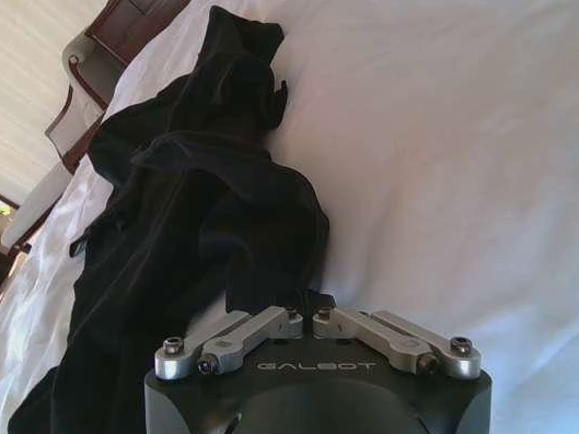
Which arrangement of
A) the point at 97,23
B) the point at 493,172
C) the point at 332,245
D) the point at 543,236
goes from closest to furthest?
the point at 543,236, the point at 493,172, the point at 332,245, the point at 97,23

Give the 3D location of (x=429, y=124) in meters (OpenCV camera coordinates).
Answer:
(0.085, -0.057, 0.261)

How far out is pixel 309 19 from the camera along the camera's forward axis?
48.0 centimetres

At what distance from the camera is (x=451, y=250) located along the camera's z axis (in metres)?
0.207

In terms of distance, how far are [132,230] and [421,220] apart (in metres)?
0.343

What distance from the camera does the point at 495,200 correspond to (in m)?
0.207

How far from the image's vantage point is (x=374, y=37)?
35.3 centimetres

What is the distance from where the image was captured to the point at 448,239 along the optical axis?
21.1 centimetres

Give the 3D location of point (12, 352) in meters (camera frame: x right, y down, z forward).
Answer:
(-0.344, 0.169, 0.526)

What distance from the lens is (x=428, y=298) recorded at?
0.659 ft

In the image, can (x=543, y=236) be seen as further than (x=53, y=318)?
No

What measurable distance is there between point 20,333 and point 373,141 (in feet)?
1.682

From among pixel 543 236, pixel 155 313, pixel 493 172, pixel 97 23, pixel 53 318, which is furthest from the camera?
pixel 97 23

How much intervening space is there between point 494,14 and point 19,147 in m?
4.495

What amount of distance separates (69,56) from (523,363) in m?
3.213

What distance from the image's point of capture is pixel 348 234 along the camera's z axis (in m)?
0.254

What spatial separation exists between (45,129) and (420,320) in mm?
4348

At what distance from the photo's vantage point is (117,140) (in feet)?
2.083

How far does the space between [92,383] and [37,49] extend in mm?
3944

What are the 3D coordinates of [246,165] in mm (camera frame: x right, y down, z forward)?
(-26, -31, 260)

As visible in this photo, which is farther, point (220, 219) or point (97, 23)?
point (97, 23)

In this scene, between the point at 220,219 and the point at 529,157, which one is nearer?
the point at 529,157

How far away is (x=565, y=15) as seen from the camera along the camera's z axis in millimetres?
240
